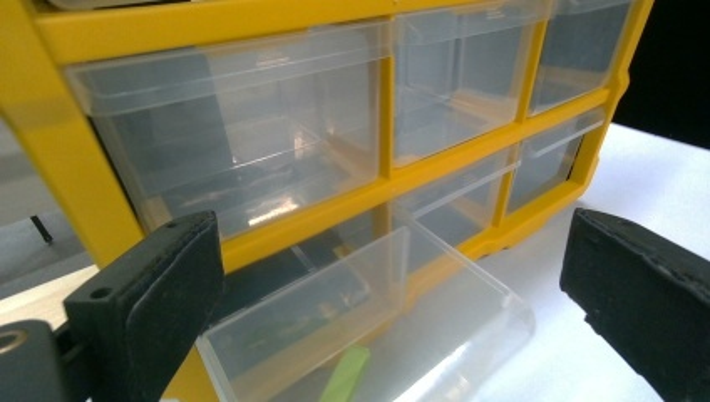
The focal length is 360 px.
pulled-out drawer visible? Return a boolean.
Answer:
true
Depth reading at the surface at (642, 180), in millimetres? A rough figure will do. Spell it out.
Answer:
four hundred four millimetres
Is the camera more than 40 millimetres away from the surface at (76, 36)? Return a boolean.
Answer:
true
